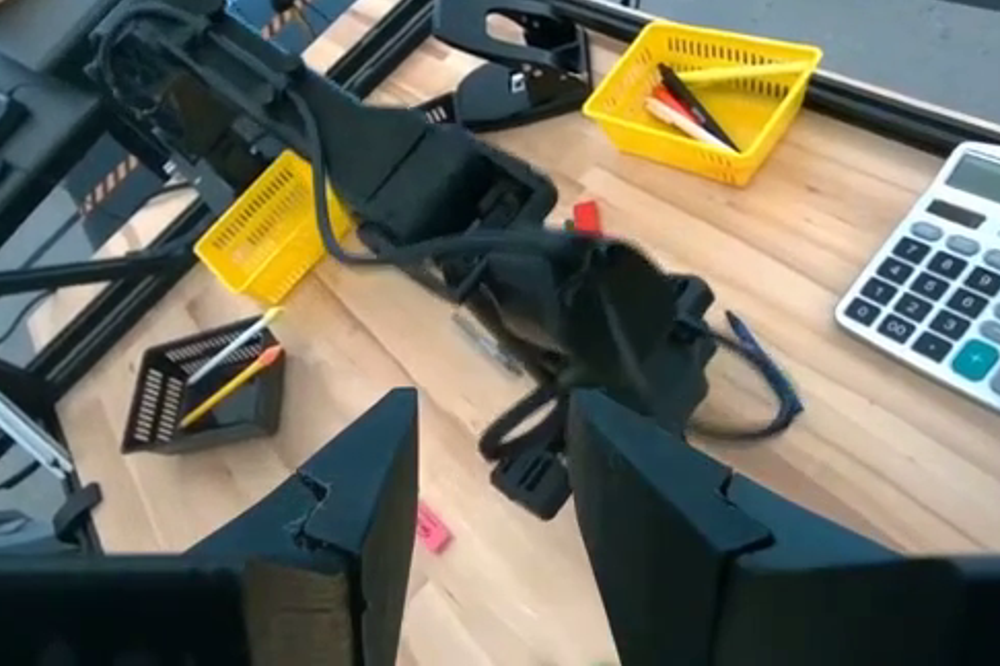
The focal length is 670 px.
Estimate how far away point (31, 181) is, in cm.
101.0
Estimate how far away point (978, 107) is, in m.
1.34
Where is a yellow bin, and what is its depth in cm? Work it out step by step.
Position in the image: (752, 103)
Opposite edges: (614, 66), (788, 121)
Size in the image = √((788 − 614)² + (121 − 66)²) = 182 px
True size ≈ 15.6 cm
Depth = focal length × true size ÷ size in the image = 670 × 15.6 ÷ 182 = 57.4 cm
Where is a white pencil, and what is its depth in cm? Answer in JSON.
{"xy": [274, 313], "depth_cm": 65.4}
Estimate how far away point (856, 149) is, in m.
0.51
